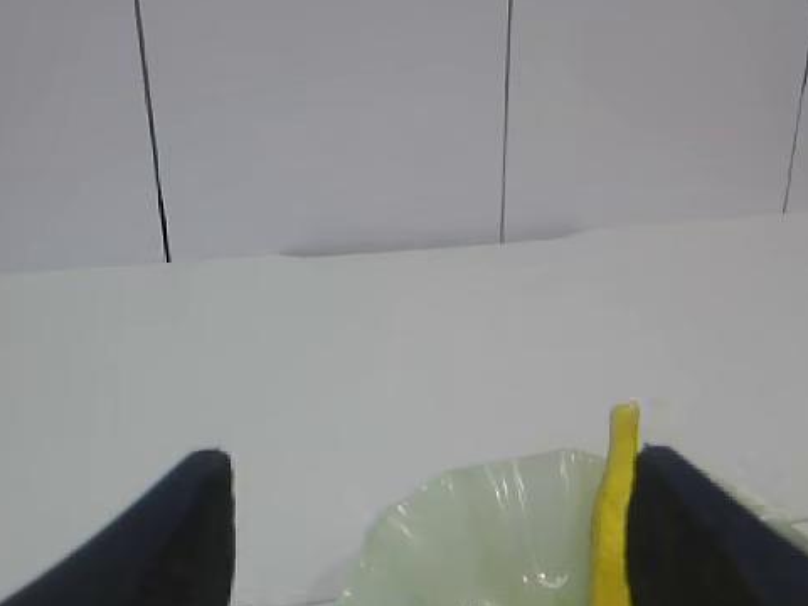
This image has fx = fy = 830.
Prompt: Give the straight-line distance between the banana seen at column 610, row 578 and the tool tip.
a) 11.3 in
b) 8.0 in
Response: a) 11.3 in

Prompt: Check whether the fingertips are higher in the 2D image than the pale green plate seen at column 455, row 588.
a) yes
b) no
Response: a) yes

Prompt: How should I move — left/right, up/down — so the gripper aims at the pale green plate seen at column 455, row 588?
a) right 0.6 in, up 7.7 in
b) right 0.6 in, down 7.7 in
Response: b) right 0.6 in, down 7.7 in

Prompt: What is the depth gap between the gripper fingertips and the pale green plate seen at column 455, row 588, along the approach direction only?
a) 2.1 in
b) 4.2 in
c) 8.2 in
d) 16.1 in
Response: c) 8.2 in

